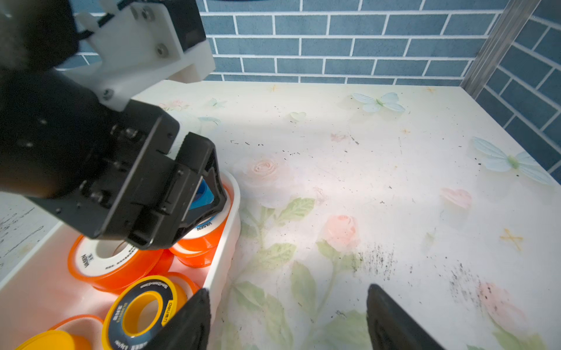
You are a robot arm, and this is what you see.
Input: Considering only straight-line distance, is the sealing tape spool seen at column 133, row 323 more than 10 centimeters from the gripper's fingertips? Answer yes or no.
Output: Yes
Input: To move the sealing tape spool seen at column 133, row 323 onto the spot where the yellow spool seen at column 51, row 339 is, which way and how far in camera left/right, up/down and forward/back? Report lengths in centimetres. Use signs: + is right and down and forward.
Output: [-5.7, 0.5, -0.9]
